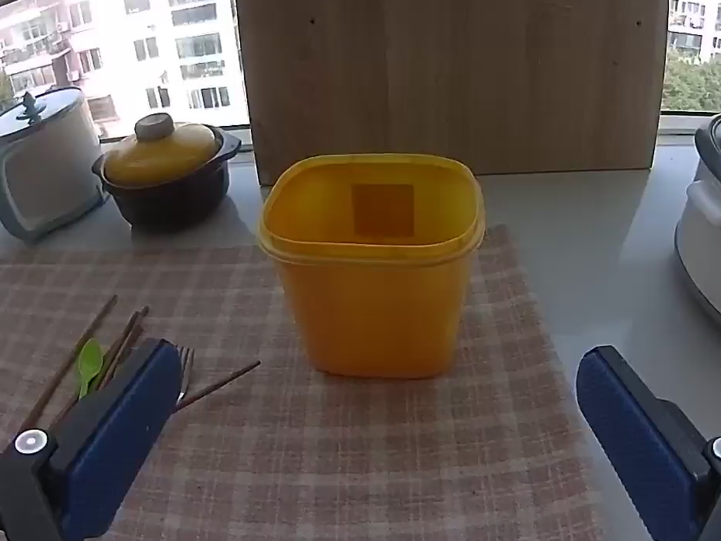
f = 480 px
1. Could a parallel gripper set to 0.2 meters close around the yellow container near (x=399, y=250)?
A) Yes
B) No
A
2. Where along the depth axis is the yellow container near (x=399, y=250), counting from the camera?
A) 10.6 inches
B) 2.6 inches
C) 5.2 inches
A
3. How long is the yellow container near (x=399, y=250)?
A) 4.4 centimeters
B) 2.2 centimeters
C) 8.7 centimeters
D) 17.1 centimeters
D
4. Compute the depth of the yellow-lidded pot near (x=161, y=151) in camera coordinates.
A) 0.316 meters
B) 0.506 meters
B
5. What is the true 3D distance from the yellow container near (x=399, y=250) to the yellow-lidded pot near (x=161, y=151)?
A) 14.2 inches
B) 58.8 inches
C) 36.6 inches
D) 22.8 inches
A
